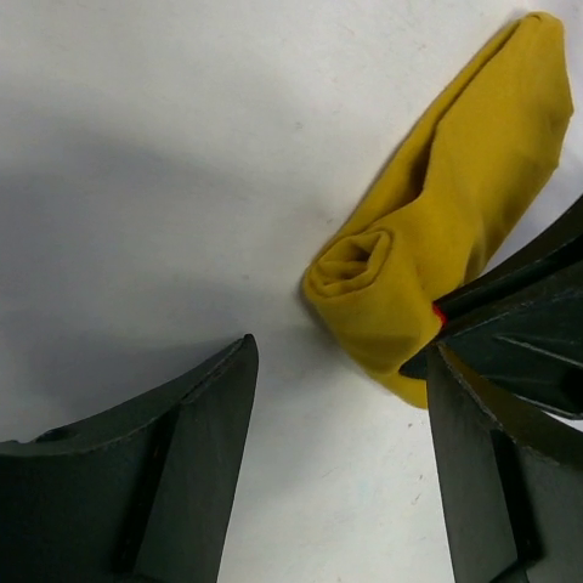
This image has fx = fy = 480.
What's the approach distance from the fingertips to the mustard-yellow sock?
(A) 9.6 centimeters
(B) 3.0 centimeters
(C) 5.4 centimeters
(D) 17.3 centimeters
A
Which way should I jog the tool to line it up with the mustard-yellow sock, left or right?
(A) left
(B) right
B
